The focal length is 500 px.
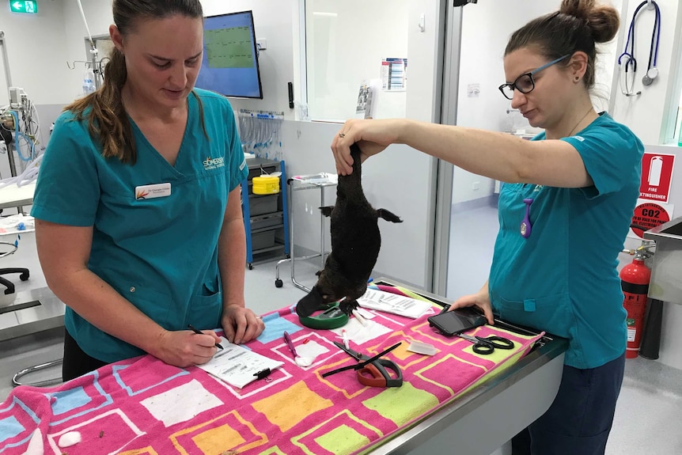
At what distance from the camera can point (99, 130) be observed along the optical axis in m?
1.09

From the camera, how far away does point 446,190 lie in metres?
3.45

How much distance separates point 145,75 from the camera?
42.9 inches

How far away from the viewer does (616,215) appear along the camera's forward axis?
1166 mm

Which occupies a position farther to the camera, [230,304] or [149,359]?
[230,304]

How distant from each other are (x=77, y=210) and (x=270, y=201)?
3650 mm

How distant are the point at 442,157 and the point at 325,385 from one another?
0.55 m

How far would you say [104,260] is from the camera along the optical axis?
1162mm

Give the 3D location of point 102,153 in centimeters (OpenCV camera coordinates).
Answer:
(-51, -16, 108)

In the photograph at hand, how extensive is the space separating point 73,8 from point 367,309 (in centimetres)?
827

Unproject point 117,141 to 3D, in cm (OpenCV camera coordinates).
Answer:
(-49, -19, 110)

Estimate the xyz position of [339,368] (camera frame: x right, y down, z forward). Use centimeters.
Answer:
(0, 33, 117)

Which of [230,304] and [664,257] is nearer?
[230,304]

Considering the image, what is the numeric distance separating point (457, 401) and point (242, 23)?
417 cm

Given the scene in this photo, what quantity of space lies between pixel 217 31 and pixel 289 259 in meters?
2.29

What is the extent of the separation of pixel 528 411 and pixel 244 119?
14.6 feet

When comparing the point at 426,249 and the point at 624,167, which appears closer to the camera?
the point at 624,167

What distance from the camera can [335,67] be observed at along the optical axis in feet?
13.6

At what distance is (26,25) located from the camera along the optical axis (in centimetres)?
761

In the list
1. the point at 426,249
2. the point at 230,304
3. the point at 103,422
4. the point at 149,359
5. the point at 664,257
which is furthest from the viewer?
the point at 426,249

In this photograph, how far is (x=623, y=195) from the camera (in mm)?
1141

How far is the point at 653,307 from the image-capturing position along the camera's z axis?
271 cm

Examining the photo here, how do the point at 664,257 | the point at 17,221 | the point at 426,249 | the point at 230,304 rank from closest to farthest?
the point at 230,304
the point at 664,257
the point at 17,221
the point at 426,249
